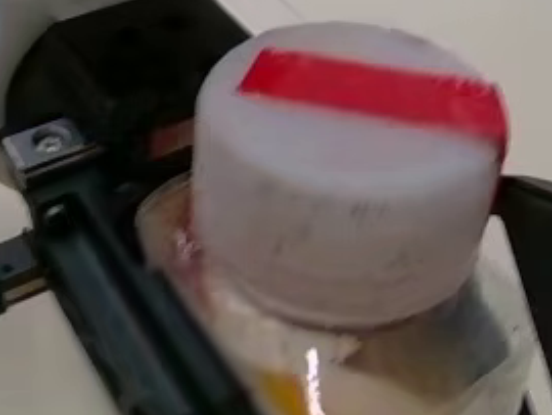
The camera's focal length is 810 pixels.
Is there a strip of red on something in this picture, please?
Yes, there is.

Compute the norm of the vector from the red-and-white cap at (350,162) to point (39,7). Use cm.
8.2

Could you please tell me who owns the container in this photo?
Sorry, the photo can't show that.

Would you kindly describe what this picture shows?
A close-up shows a clear container with a whitish lid marked by a red strip, with black gripper parts around it and a pale surface behind.

What distance is the red-and-white cap at (350,162) from the camera at (cm)?
9.8

Let me check the distance from point (272,180) to point (207,203). Use cm.
1.6

Could you estimate how far point (39,7) is from the camera (cm)?
15.0

